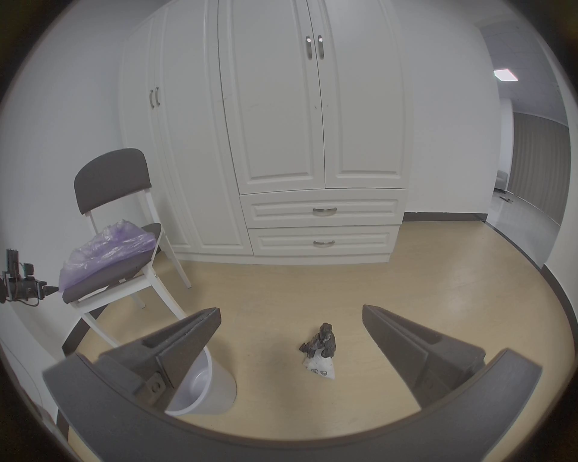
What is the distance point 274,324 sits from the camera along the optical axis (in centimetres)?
59.0

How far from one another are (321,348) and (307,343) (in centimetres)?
6.1

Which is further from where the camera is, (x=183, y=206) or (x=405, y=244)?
(x=405, y=244)

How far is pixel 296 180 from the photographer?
2.148ft

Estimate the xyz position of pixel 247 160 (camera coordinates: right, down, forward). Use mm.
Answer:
(-184, -309, 636)

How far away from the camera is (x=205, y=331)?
69mm

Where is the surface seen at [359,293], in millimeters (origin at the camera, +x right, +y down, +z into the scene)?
(337, 297, 680)

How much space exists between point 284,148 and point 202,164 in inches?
15.97

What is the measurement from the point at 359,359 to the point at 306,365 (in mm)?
189

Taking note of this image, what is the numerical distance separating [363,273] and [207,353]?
31.06 inches

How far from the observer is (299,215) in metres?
0.732

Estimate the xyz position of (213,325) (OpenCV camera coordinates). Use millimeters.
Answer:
(-45, 56, 78)

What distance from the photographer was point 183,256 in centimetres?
100.5

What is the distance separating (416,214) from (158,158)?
6.463 feet

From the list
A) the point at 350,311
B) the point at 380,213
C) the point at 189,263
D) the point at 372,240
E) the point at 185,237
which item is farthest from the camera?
the point at 189,263

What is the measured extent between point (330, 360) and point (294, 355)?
0.447ft

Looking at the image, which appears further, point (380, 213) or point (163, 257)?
point (163, 257)

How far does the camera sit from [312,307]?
25.54 inches

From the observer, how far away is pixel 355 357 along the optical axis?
1.412 feet

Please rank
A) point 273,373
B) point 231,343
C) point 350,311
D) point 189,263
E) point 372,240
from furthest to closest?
point 189,263, point 372,240, point 350,311, point 231,343, point 273,373

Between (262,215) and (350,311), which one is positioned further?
(262,215)

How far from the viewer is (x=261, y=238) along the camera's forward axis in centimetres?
83.2

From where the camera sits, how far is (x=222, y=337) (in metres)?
0.538
